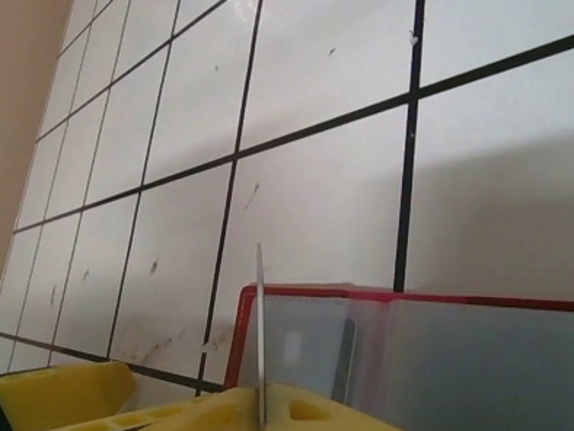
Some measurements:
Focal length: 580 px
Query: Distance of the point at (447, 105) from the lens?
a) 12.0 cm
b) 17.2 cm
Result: b
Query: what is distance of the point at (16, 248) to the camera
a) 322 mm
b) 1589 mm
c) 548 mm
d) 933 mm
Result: c
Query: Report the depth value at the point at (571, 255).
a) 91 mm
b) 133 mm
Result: b
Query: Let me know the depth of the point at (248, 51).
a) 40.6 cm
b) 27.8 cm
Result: b
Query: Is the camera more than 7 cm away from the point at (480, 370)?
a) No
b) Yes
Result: b
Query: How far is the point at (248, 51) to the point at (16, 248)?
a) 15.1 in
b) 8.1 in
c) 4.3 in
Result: a
